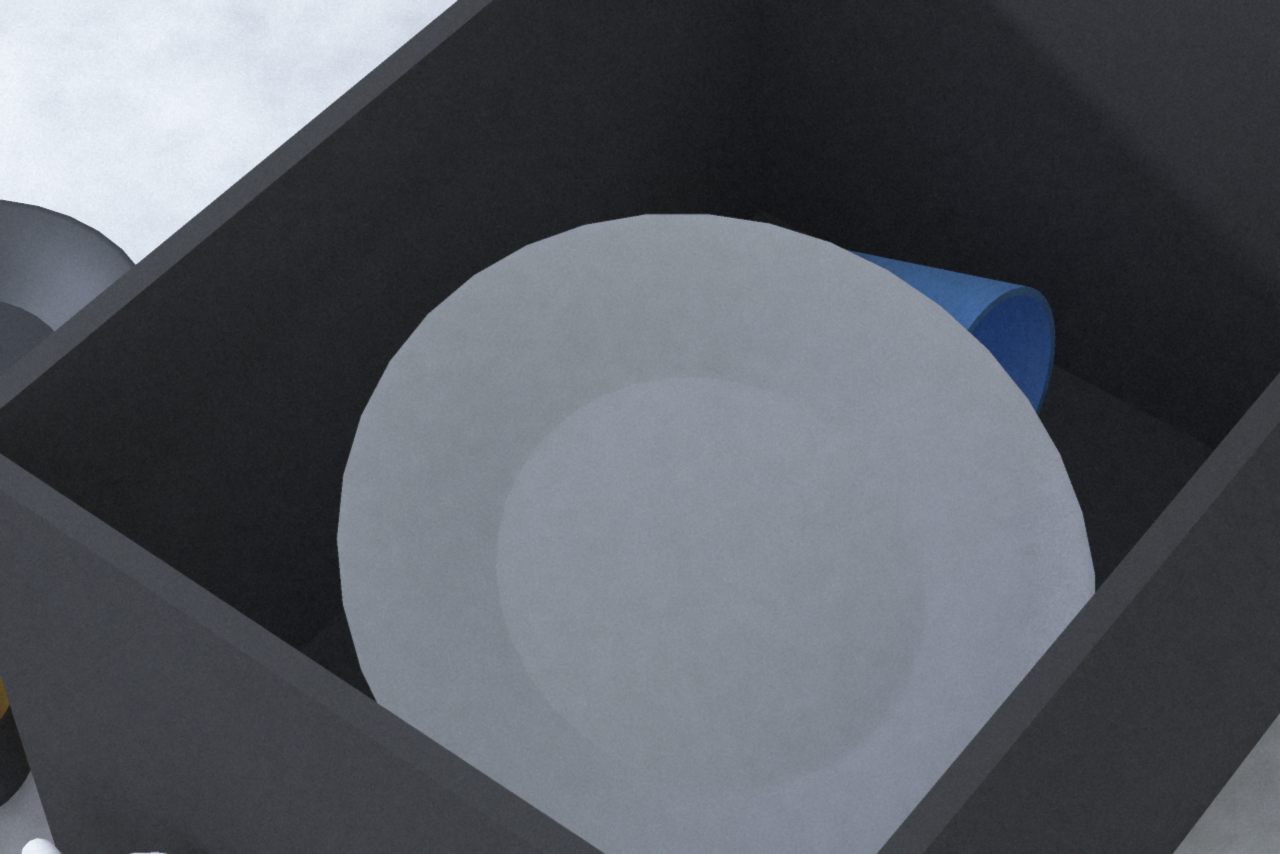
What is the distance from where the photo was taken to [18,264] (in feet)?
3.713

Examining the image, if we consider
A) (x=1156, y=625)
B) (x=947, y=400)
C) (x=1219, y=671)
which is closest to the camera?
(x=1156, y=625)

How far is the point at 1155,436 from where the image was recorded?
1.077 meters

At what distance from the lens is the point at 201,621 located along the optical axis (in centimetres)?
75.7

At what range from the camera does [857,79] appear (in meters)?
1.069

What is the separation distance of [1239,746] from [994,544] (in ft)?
0.382

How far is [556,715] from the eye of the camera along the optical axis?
2.900 feet

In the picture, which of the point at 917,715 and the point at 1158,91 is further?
the point at 1158,91

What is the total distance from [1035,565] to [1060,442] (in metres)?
0.154

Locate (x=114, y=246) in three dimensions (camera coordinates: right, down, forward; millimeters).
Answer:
(-207, -71, 1121)

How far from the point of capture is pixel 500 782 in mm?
859

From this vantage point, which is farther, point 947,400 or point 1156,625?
point 947,400

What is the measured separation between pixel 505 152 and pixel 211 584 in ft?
0.580

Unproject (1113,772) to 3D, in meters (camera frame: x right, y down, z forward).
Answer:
(0.139, 0.101, 0.833)

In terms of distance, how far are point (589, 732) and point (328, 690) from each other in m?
0.159

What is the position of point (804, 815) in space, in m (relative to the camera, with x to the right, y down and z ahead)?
(0.051, 0.121, 0.884)

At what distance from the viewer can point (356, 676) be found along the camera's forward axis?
1011mm

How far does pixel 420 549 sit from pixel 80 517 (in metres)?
0.138

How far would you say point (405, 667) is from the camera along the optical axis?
86.6 centimetres

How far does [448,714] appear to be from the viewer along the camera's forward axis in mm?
865

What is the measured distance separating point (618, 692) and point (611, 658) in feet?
0.037

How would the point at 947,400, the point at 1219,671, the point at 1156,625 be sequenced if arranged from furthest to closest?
the point at 947,400 > the point at 1219,671 > the point at 1156,625

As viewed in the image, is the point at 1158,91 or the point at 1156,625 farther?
the point at 1158,91
